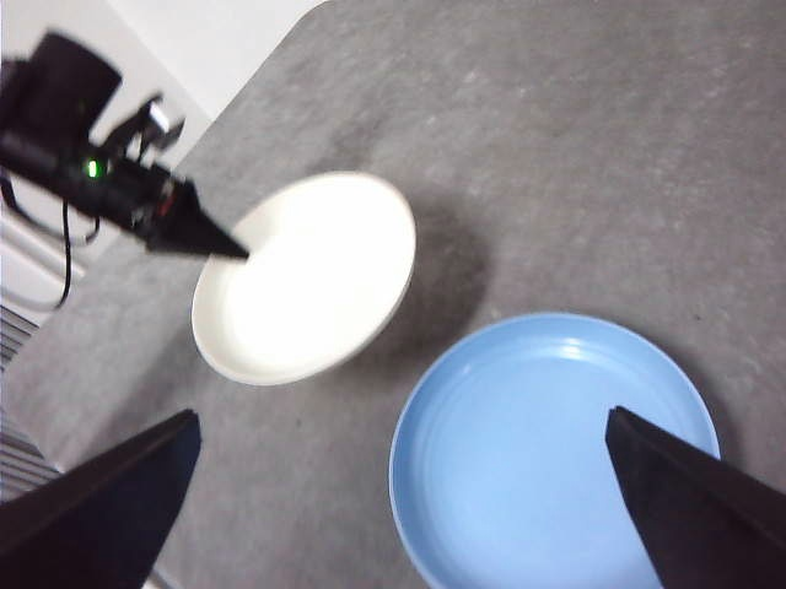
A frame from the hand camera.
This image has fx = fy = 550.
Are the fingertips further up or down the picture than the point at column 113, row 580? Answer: The fingertips are further up in the picture.
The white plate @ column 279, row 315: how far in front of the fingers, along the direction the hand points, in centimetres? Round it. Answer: Approximately 32cm.
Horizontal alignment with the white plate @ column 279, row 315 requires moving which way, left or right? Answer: Looks like left.
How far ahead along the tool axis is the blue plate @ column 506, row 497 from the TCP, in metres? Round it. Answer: Roughly 0.18m.
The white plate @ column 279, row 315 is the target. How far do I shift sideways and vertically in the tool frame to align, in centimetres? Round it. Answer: It's 10cm to the left and 11cm down in the gripper's frame.
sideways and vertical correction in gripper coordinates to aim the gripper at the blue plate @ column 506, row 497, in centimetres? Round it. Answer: The alignment correction needed for the blue plate @ column 506, row 497 in the end effector's frame is 7cm to the right and 18cm down.
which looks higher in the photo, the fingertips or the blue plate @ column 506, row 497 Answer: In the photo, the fingertips appear higher than the blue plate @ column 506, row 497.
